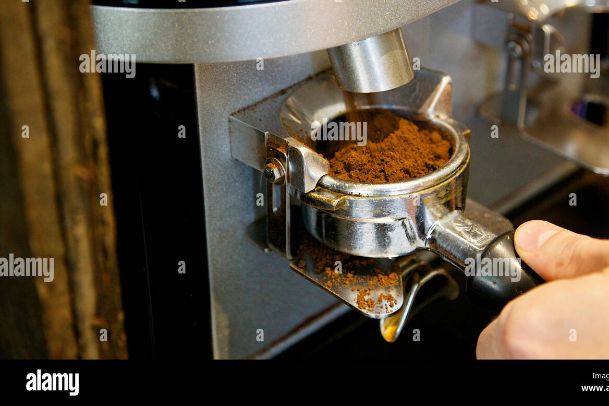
How far is the spot at pixel (143, 87) away from the black plastic grip at (503, 283)? No need to be exact.
Answer:
17 centimetres
Measure how far the spot at pixel (466, 60) and the spot at pixel (51, 271) are from each other. No need to be exact.
Answer:
29 centimetres
Give the depth of the black plastic grip relative to the camera. No need to be exact.
Answer:
46 centimetres
What distance is the spot at pixel (143, 87) from the camera at? No need to be exact.
Answer:
47 centimetres
What distance is the spot at pixel (51, 271) from the camera at? No need to be exact.
Answer:
42 centimetres
distance camera the spot at pixel (480, 259)
No need to be exact.
Answer:
47 centimetres
